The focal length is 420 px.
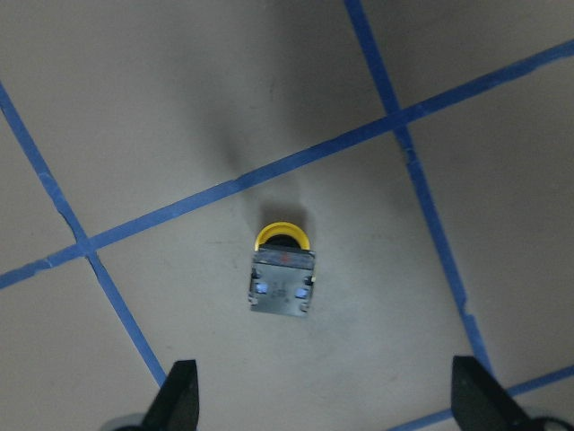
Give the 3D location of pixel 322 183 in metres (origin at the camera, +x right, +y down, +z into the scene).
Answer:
(0.023, -0.024, 0.292)

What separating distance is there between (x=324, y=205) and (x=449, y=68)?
0.122 m

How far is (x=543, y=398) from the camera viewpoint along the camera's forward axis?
1.104ft

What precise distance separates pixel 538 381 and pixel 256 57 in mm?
329

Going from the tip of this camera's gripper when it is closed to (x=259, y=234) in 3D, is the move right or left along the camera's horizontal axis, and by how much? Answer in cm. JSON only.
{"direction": "left", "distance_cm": 3.4}

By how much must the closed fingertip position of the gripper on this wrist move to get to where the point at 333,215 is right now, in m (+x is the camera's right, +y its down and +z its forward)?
(0.019, -0.059, 0.137)

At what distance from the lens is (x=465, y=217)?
298 millimetres

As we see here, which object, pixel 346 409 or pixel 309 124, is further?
pixel 346 409

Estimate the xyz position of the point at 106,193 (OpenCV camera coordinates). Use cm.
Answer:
(-12.9, -1.7, 29.3)

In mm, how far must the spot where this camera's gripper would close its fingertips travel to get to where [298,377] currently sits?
185

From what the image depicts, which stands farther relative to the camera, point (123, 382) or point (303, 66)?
point (123, 382)

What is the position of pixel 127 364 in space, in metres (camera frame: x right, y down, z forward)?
(-0.128, 0.116, 0.328)

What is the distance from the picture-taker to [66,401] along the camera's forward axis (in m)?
0.337

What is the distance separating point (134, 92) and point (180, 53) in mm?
40

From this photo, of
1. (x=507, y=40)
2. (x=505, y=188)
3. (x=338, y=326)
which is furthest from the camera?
(x=338, y=326)

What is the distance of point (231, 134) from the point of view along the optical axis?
0.928 ft

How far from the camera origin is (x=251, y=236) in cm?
30.2

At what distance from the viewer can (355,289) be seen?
0.312 meters

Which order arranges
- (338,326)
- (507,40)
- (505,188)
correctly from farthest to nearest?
(338,326) → (505,188) → (507,40)

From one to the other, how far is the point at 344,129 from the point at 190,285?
6.27 inches

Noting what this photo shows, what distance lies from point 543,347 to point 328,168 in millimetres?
222

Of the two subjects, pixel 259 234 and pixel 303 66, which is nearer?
pixel 303 66

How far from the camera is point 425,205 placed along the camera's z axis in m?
0.296

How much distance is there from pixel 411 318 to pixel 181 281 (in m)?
0.176

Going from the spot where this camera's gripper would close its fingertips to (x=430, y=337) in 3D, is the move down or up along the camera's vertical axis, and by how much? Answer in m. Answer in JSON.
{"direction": "down", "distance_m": 0.035}

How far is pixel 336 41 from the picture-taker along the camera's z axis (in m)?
0.269

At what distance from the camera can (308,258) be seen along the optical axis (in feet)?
0.802
